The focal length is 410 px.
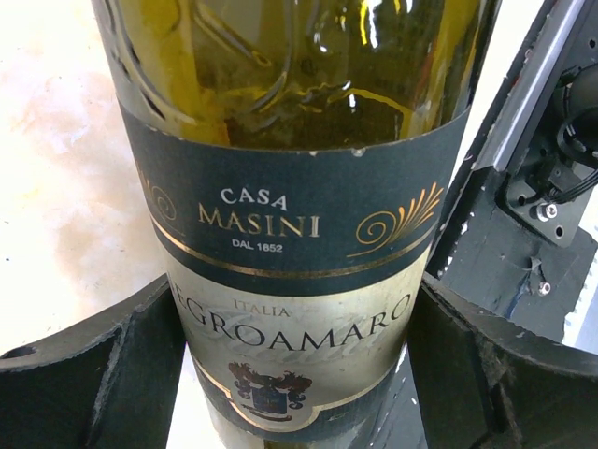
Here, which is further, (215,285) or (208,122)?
(215,285)

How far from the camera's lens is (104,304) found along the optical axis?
0.193m

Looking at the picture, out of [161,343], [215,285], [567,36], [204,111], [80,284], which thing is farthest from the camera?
[567,36]

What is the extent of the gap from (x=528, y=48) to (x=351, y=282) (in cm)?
30.4

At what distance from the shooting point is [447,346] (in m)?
0.100

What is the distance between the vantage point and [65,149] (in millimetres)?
189

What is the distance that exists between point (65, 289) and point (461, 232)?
231mm

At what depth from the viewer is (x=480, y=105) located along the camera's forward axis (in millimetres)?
278

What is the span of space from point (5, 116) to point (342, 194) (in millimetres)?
186

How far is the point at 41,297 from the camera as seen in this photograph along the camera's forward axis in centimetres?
18.4

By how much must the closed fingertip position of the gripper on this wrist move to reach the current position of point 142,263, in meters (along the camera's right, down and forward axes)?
(-0.077, 0.000, 0.051)

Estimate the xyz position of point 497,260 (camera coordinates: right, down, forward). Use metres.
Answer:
(0.135, 0.025, 0.274)

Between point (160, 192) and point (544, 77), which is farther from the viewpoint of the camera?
point (544, 77)

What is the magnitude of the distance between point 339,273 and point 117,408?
0.174ft

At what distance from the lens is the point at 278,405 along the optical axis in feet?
0.360

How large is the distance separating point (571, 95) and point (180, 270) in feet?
0.996

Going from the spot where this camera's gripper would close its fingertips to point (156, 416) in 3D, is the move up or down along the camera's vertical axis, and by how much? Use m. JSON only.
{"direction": "down", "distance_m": 0.031}

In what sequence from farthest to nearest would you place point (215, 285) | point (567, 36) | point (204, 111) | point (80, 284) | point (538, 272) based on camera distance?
1. point (567, 36)
2. point (538, 272)
3. point (80, 284)
4. point (215, 285)
5. point (204, 111)

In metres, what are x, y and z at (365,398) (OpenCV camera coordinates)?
(0.019, 0.051, 0.118)

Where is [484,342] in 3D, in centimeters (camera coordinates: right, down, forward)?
(3.8, 2.4, 8.2)

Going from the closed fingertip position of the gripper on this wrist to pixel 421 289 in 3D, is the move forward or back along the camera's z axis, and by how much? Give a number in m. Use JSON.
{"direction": "back", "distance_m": 0.028}

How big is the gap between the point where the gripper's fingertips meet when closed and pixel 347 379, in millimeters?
51

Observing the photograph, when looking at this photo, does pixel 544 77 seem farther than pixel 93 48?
Yes

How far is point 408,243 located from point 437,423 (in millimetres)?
57

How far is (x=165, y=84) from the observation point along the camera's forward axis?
63 millimetres

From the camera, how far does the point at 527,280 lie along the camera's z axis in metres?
0.278

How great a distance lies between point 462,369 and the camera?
91mm
